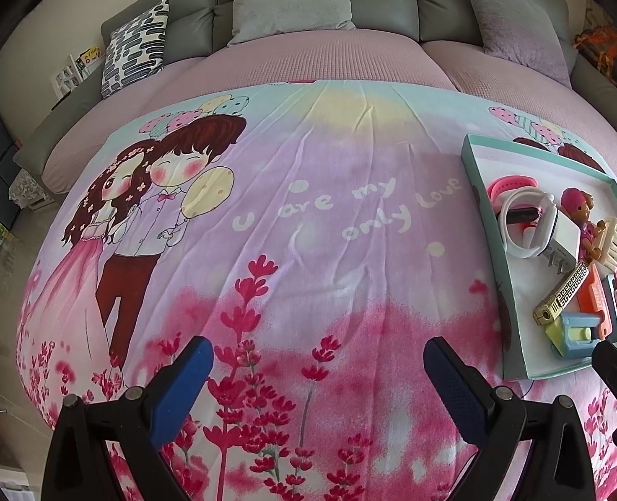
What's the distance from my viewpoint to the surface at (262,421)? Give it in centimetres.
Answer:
13.7 centimetres.
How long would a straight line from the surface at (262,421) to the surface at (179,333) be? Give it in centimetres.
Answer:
9.3 centimetres.
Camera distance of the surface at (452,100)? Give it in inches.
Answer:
11.7 inches.
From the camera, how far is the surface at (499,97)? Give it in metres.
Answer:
0.346 metres.
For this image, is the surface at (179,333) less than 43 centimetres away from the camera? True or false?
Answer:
True.
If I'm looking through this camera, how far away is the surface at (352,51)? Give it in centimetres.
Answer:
44.1 centimetres.
